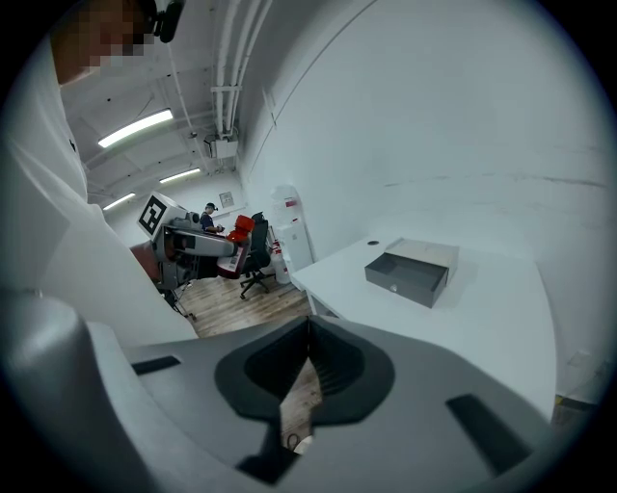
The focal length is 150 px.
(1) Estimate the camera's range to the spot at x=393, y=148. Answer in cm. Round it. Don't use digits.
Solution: fifty-five centimetres
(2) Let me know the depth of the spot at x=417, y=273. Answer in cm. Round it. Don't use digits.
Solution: forty centimetres
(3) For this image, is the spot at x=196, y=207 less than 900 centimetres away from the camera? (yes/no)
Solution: yes
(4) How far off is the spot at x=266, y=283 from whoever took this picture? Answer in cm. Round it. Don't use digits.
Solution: two hundred four centimetres
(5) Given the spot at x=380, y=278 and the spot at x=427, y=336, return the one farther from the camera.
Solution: the spot at x=380, y=278
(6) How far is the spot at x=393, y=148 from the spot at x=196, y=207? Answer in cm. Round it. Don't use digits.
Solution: four hundred ninety-nine centimetres
